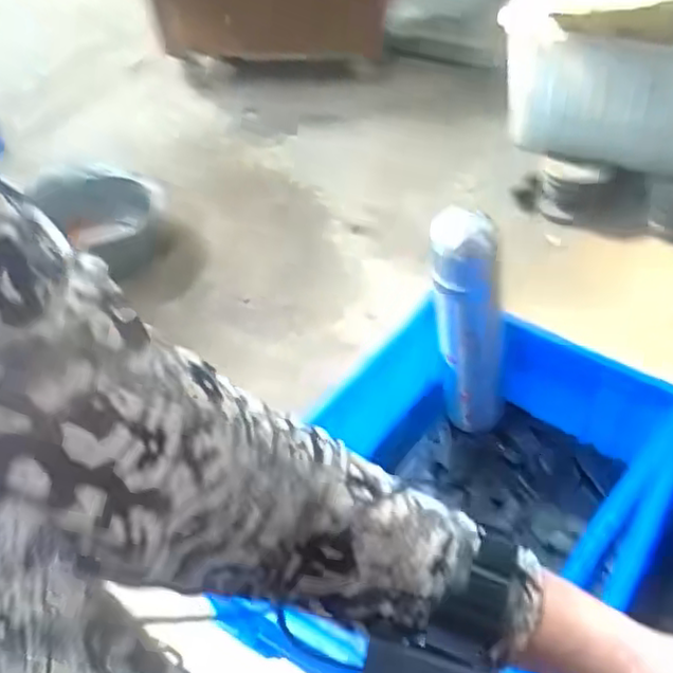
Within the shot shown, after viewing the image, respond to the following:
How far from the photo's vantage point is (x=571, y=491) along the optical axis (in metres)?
0.695

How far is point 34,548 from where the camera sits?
0.160 meters

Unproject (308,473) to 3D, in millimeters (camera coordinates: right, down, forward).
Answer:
(-11, 66, 323)

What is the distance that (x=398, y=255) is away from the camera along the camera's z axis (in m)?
2.237

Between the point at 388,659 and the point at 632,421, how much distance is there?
459mm

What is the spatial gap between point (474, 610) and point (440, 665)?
32 mm

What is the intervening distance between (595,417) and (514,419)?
0.096 meters

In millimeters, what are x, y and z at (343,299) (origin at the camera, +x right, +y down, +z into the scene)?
(38, -84, 1993)

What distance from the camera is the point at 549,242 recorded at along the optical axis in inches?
82.90

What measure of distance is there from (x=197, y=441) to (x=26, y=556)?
0.086 metres

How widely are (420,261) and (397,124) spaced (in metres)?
0.704

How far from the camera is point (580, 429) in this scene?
0.726 m

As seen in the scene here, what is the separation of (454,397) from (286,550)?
44.3 centimetres

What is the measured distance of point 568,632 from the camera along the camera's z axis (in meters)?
0.310

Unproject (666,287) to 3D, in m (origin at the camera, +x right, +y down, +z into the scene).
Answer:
(0.939, -0.132, 1.879)

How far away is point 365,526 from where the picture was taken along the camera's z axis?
1.037 feet

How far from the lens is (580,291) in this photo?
192.3cm

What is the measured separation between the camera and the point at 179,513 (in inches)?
9.38
